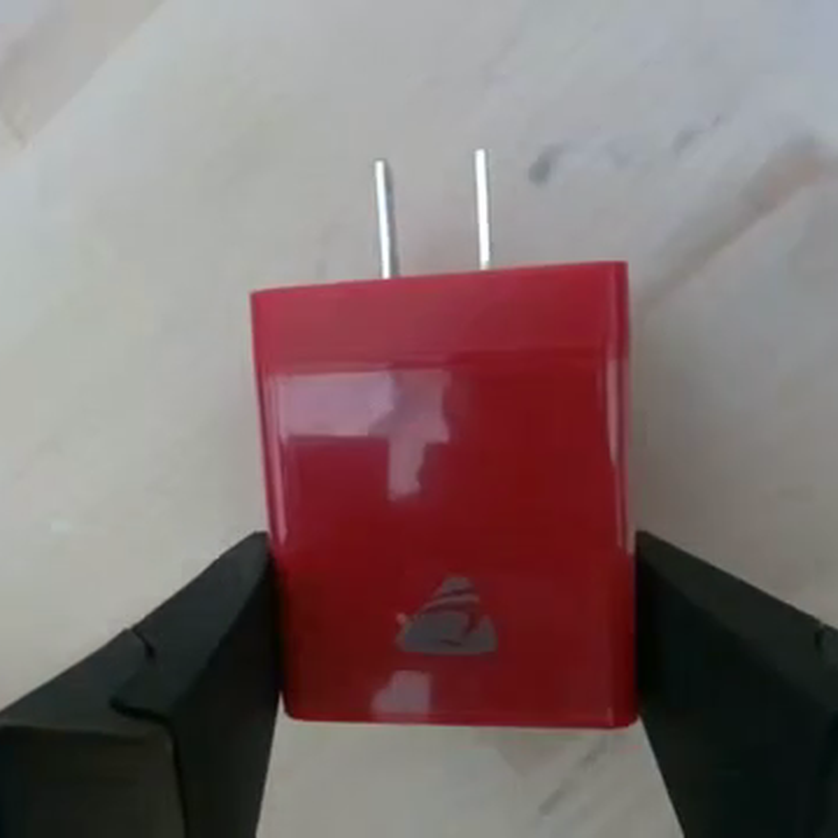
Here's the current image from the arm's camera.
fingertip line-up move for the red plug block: 2 millimeters left, then 14 millimeters up
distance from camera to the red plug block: 90 millimeters
